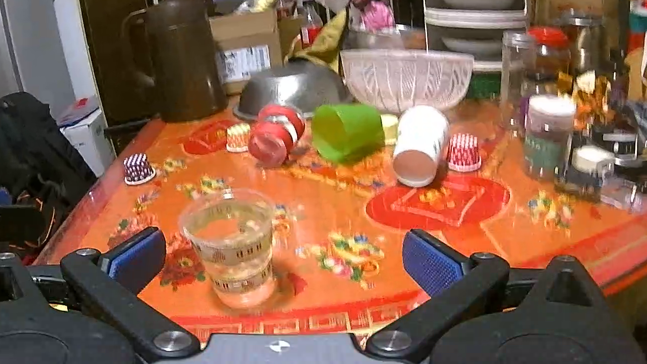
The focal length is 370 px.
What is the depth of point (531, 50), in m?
0.45
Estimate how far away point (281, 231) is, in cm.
37.5
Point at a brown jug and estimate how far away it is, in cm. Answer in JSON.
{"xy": [185, 77], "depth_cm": 74.3}
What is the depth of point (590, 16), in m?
0.47
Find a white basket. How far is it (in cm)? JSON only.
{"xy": [388, 79], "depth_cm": 56.0}
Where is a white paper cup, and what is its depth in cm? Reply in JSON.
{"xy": [421, 127], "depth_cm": 41.0}
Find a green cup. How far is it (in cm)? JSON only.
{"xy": [346, 132], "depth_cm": 46.4}
